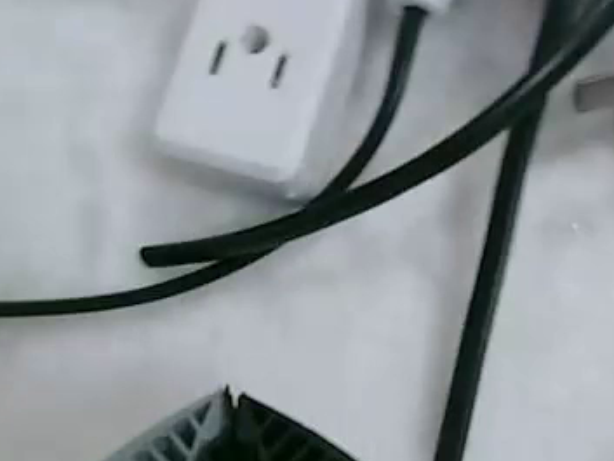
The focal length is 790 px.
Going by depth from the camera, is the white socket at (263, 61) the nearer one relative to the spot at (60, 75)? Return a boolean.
true
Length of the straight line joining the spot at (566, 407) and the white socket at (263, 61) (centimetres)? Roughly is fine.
roughly 7 cm
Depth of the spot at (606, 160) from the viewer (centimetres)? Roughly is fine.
Around 13 cm.
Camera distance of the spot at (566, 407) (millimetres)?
It's roughly 126 mm from the lens.
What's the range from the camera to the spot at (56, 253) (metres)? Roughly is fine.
Close to 0.14 m.
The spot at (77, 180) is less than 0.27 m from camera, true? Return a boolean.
true
